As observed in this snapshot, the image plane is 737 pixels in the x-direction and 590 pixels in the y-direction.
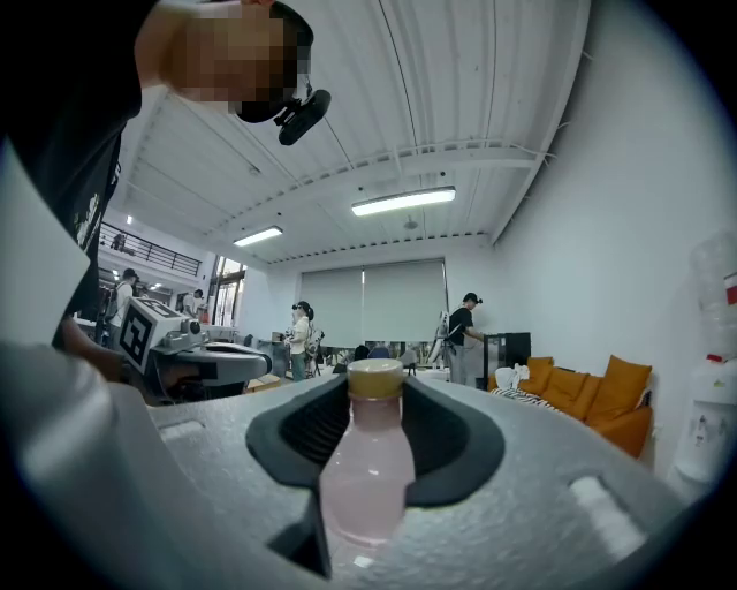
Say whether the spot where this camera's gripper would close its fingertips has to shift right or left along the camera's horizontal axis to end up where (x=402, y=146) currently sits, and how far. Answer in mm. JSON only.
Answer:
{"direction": "right", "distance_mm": 354}

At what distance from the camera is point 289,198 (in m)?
2.146

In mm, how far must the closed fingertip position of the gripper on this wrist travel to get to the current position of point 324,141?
2205

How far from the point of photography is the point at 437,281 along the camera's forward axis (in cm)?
356.2

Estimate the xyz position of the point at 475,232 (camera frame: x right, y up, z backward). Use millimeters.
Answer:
(2114, 1225, -3085)

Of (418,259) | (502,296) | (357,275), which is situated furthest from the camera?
(357,275)

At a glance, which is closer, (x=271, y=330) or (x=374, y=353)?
(x=374, y=353)

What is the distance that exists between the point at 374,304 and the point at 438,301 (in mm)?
1398

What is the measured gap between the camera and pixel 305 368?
2.625m

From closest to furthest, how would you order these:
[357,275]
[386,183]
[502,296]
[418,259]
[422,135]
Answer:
[422,135] → [386,183] → [502,296] → [418,259] → [357,275]

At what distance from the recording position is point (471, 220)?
274.6 centimetres

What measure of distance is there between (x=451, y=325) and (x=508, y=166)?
7.302 ft

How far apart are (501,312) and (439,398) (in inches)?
145.62

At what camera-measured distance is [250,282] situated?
16.736 ft

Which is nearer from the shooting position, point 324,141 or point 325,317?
point 324,141

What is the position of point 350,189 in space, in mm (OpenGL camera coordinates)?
(-276, 1442, -2199)

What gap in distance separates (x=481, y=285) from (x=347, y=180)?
2.999 metres

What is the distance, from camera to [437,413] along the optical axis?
0.228 feet

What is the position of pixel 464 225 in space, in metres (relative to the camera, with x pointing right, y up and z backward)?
(1.777, 1.273, -2.909)

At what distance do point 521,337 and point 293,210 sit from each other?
13.462ft

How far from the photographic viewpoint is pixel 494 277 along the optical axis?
297.7 centimetres

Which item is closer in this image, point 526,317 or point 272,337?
point 526,317

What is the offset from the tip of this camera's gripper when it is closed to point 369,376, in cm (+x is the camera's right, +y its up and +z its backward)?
(0.6, 0.4, 1.0)

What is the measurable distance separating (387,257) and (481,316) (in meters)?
2.297

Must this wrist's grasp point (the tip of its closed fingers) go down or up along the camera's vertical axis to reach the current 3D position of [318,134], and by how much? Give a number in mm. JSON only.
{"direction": "up", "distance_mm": 1690}

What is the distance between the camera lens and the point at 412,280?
373.4 centimetres

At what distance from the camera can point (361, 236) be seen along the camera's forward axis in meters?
3.492
